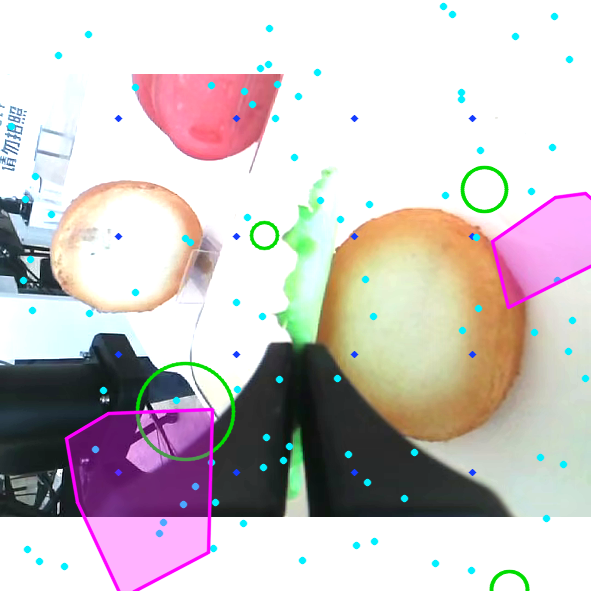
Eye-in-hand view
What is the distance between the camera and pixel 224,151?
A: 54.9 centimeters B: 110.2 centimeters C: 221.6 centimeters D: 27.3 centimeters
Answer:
D
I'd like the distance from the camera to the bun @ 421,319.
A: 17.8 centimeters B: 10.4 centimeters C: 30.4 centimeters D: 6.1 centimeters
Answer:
A
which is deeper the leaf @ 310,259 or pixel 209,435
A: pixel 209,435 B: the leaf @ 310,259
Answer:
B
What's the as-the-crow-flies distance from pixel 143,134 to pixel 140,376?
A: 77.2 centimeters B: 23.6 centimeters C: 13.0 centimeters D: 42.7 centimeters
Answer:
B
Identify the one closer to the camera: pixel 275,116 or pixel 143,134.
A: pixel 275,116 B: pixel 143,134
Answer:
A
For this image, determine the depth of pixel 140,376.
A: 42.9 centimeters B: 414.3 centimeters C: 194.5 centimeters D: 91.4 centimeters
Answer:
A
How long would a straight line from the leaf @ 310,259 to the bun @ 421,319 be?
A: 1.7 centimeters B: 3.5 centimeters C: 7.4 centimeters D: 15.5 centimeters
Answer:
C
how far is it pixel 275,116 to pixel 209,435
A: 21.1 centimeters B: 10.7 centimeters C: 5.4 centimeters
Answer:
A
